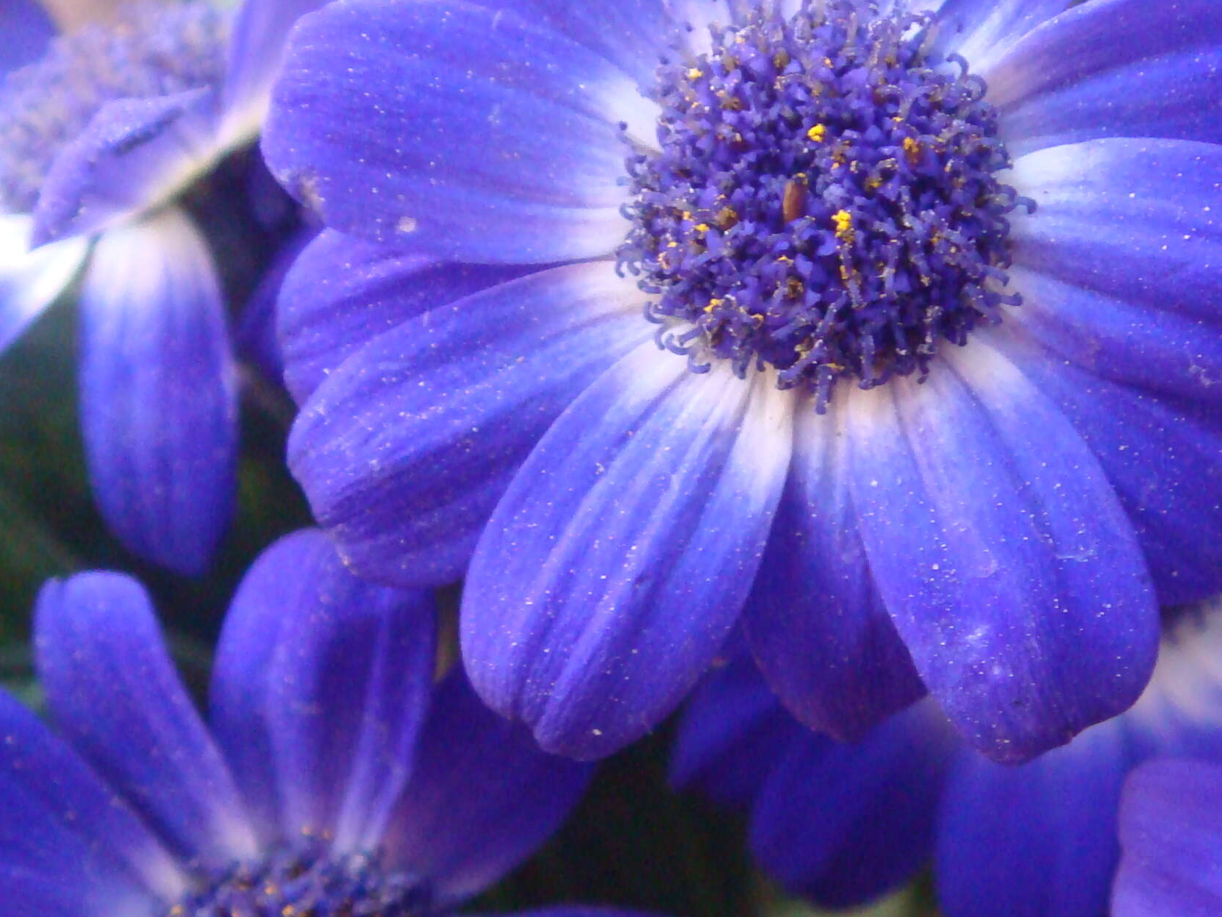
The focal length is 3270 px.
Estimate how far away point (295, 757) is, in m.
0.125
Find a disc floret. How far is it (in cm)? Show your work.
Position in the image: (821, 195)
Opposite edges: (734, 368), (917, 13)
Size in the image = sqrt((917 - 734)^2 + (368 - 13)^2) = 399 px
Physical size: about 1.4 cm
Depth = focal length * physical size / size in the image = 3270 * 1.4 / 399 = 11.5 cm
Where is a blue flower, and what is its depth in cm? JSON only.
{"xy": [1076, 786], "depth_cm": 13.1}
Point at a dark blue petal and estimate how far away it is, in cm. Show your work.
Position in the image: (1001, 551)
Opposite edges: (929, 378), (1078, 729)
Size in the image = sqrt((1078 - 929)^2 + (729 - 378)^2) = 381 px
Physical size: about 1.3 cm
Depth = focal length * physical size / size in the image = 3270 * 1.3 / 381 = 11.2 cm
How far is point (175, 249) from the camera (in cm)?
12.6
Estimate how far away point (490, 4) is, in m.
0.113
